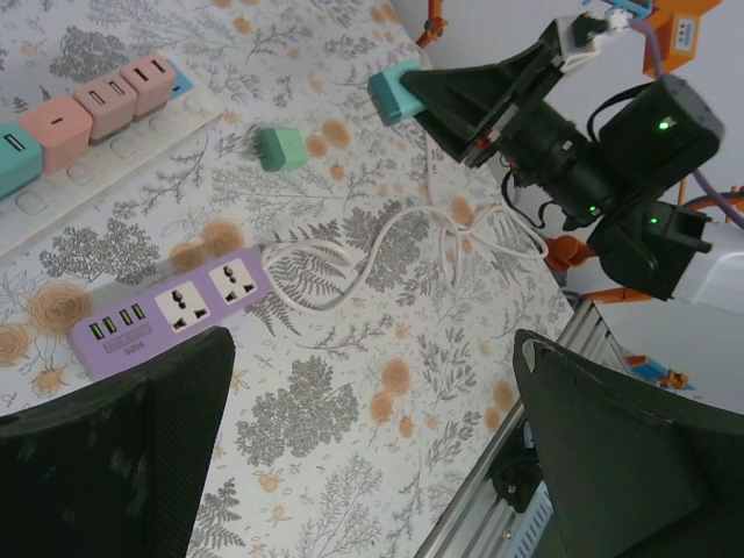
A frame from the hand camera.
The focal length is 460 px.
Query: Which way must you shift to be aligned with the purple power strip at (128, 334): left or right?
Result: Left for the purple power strip at (128, 334).
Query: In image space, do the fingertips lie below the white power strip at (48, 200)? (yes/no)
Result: Yes.
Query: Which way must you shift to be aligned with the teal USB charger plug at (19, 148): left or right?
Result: Left for the teal USB charger plug at (19, 148).
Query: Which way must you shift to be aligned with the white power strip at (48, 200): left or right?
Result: Left for the white power strip at (48, 200).
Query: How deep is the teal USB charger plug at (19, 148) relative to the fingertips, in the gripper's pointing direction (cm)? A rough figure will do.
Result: I'd say 17 centimetres.
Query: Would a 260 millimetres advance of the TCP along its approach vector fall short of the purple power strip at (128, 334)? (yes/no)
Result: No.
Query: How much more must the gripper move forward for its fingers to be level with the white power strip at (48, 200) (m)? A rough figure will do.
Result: 0.18 metres ahead.
